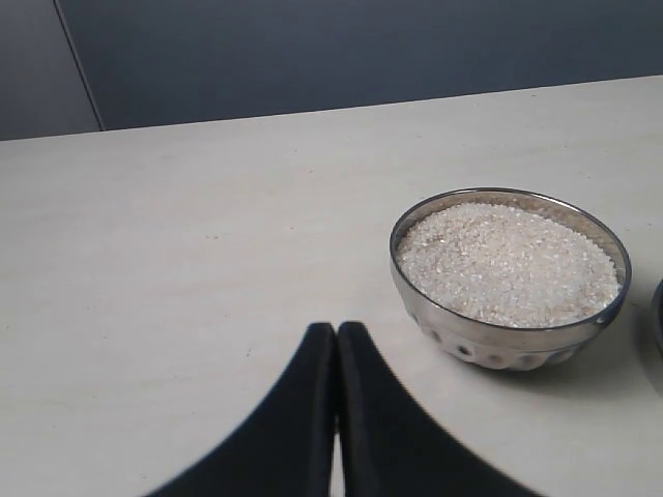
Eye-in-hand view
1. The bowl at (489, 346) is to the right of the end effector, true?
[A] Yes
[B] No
[A] Yes
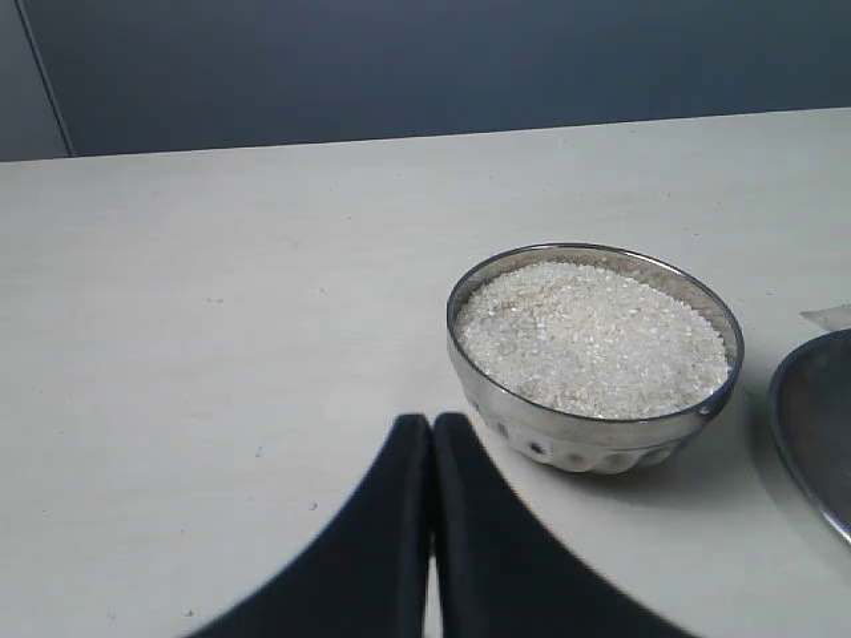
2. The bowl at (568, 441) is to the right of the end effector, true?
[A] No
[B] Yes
[B] Yes
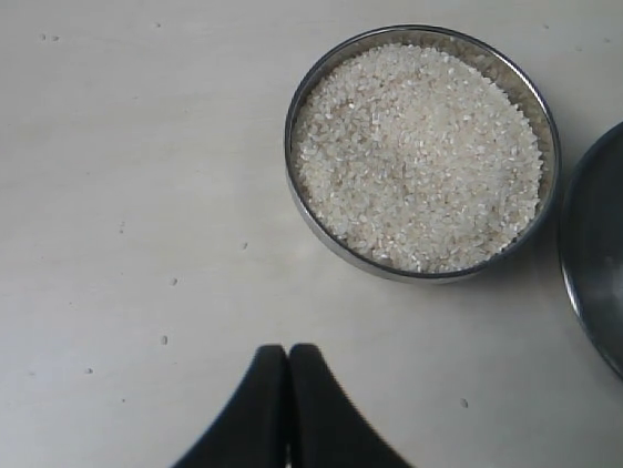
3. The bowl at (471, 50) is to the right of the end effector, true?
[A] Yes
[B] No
[A] Yes
